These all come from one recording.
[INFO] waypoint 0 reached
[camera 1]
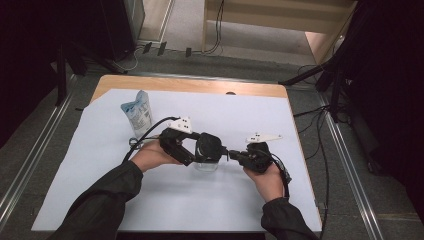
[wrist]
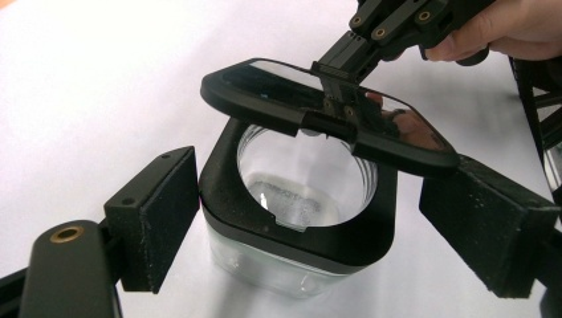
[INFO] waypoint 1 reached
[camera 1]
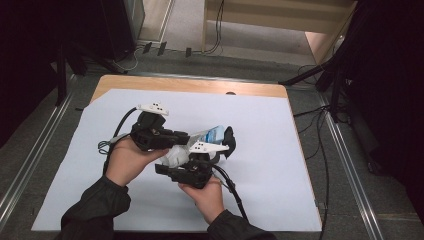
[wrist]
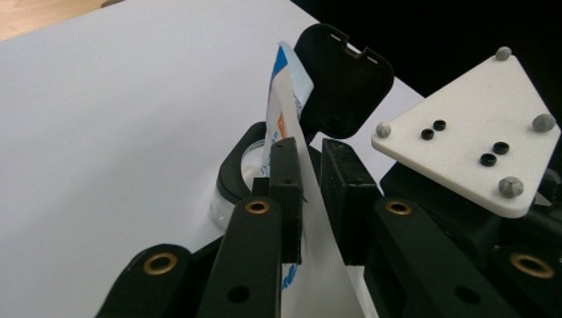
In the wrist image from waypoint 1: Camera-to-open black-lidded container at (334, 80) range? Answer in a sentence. Along the camera's viewing axis, the open black-lidded container at (334, 80) is 20.9 centimeters out.
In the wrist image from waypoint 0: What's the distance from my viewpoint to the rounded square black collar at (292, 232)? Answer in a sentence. The rounded square black collar at (292, 232) lies at roughly 9.7 centimeters from the camera.
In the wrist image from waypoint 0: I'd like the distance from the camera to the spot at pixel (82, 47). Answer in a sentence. The depth of the spot at pixel (82, 47) is 25.1 centimeters.
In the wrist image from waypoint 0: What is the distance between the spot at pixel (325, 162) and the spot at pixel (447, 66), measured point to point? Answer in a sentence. The distance separating the spot at pixel (325, 162) and the spot at pixel (447, 66) is roughly 20.2 centimeters.
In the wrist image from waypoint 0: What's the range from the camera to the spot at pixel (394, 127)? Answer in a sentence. The camera is separated from the spot at pixel (394, 127) by 8.1 centimeters.
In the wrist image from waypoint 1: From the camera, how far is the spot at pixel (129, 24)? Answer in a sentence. The range from the camera to the spot at pixel (129, 24) is 35.6 centimeters.
